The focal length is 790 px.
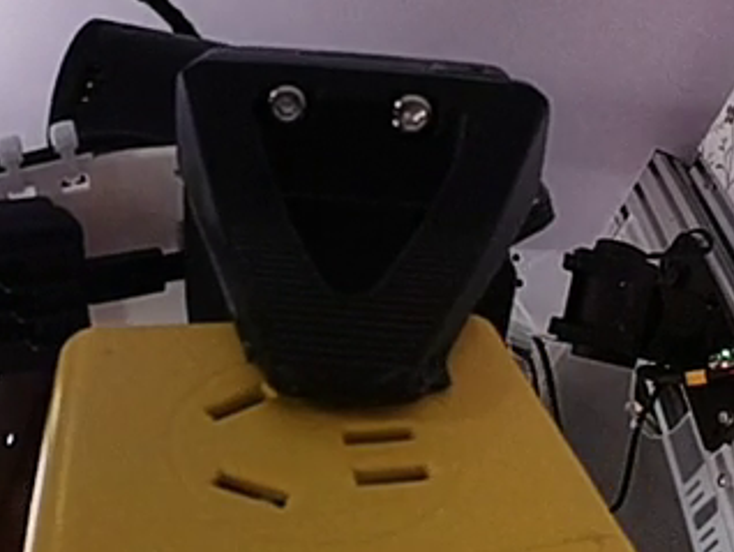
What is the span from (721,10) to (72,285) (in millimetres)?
672

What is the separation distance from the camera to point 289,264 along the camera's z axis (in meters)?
0.10

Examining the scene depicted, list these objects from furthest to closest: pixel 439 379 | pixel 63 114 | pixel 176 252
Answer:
1. pixel 63 114
2. pixel 176 252
3. pixel 439 379

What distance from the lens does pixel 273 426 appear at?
0.08 metres

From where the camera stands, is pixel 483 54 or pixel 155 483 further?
pixel 483 54

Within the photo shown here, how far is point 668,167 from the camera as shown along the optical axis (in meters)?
0.73

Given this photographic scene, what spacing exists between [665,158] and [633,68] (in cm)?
10.1

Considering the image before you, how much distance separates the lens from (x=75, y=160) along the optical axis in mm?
176

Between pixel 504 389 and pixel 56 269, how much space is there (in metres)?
0.11

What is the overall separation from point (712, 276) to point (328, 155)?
56.4 cm

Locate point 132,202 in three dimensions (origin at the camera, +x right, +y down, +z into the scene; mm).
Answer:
(-55, -17, 178)

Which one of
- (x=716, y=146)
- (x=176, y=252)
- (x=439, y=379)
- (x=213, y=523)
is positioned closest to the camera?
(x=213, y=523)

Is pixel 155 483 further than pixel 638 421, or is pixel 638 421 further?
pixel 638 421

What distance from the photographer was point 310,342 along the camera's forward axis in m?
0.09

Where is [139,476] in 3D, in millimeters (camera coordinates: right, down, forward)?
(-22, 20, 73)

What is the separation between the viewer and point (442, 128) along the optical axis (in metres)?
0.13

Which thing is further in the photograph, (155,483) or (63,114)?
(63,114)

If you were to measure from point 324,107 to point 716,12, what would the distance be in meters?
0.65

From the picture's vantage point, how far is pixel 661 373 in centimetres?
59.6

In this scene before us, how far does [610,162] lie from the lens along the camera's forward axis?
76.4 centimetres

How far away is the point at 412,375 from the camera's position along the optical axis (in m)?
0.09

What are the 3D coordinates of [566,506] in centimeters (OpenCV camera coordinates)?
(2.0, 2.3, 7.4)

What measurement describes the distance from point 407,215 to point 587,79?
0.62 m
